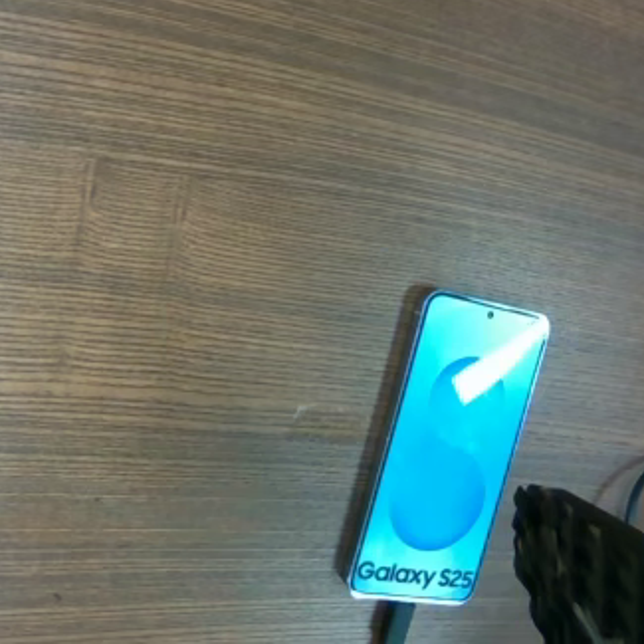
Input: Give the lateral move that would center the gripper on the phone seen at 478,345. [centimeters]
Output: Close to 11.4cm to the right.
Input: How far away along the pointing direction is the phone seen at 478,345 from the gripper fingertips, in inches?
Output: Estimated 7.2in.
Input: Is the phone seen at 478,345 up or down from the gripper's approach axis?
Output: Go down.
